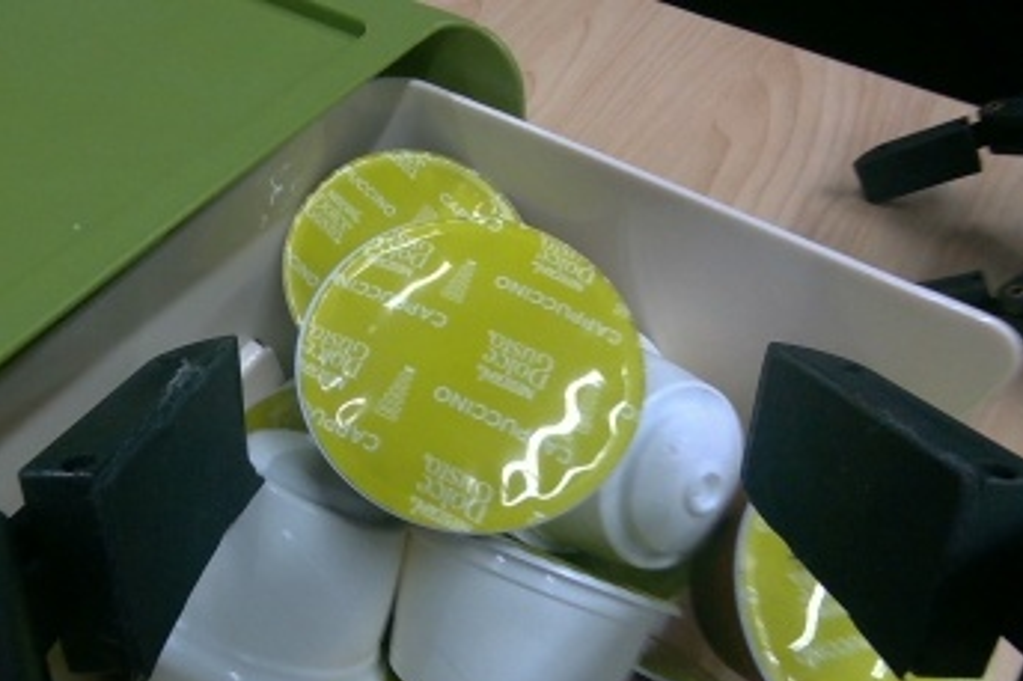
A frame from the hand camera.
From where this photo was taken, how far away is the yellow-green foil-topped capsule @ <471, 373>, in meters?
I'd estimate 0.10 meters.
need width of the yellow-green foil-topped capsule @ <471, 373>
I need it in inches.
2 inches, roughly.
